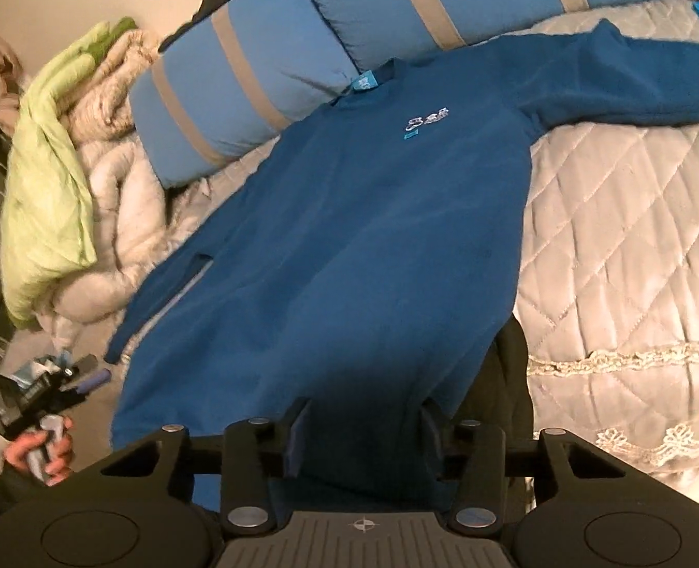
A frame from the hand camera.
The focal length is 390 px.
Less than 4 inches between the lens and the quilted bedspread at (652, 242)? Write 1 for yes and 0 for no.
0
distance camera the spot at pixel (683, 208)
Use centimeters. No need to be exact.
19 centimeters.
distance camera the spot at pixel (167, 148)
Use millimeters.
822 millimeters.
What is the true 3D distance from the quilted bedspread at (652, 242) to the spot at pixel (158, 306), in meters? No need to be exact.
0.71 meters.
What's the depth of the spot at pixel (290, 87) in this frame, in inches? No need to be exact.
26 inches.
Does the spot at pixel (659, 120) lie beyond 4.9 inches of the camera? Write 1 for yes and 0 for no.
1
